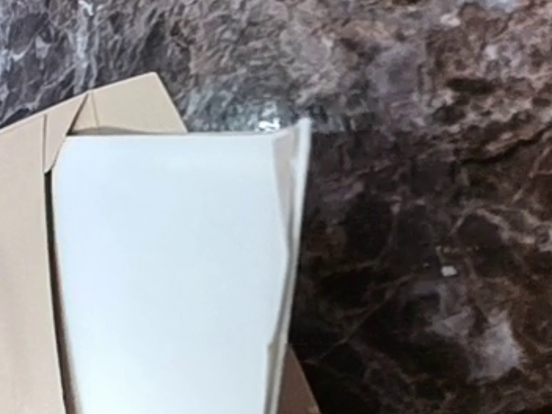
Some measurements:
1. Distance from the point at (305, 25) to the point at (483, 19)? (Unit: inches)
1.1 inches
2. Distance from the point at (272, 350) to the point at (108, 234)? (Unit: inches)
1.7 inches
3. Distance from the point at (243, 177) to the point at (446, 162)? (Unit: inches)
1.3 inches
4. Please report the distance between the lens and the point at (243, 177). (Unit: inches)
3.5 inches
